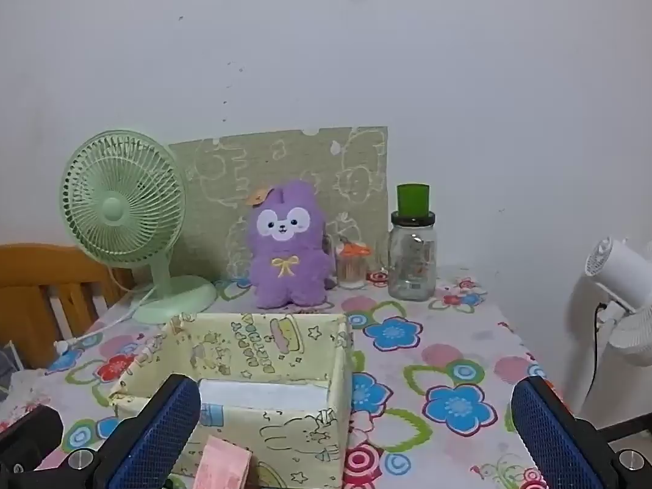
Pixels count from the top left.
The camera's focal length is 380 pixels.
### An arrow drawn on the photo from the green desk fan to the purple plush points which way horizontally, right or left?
right

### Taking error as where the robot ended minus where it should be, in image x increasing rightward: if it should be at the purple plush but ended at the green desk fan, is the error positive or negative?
negative

